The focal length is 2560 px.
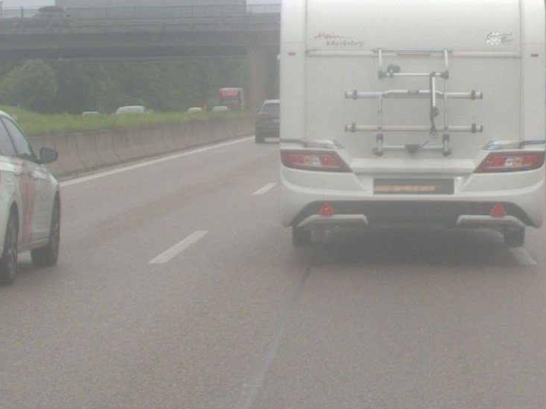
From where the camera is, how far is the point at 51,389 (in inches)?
538

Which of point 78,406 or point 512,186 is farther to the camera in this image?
point 512,186

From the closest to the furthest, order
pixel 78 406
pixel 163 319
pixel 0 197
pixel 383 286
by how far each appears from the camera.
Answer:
pixel 78 406
pixel 163 319
pixel 0 197
pixel 383 286

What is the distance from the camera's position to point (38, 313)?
727 inches

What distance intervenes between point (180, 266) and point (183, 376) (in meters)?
9.29

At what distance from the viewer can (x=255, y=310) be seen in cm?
1877

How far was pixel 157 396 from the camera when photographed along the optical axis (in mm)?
13241

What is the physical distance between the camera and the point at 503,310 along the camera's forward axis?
18973mm

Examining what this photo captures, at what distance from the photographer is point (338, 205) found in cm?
2204

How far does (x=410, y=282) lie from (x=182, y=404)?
348 inches

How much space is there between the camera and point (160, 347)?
15.8 m

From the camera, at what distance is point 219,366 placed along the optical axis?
583 inches

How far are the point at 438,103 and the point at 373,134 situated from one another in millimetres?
657

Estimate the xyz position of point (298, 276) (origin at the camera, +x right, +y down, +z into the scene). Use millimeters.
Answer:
(219, 621, 22280)

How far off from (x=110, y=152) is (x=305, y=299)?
37.3m

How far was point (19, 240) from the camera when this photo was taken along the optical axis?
66.1 feet

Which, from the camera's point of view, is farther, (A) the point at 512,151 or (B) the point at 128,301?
(A) the point at 512,151

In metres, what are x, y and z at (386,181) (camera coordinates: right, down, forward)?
(0.98, -0.19, 22.09)

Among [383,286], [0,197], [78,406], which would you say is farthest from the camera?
[383,286]

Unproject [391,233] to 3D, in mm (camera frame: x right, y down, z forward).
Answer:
(1161, 292, 25144)

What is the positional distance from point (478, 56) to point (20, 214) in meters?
4.43

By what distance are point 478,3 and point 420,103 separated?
1005mm

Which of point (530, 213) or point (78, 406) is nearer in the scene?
point (78, 406)
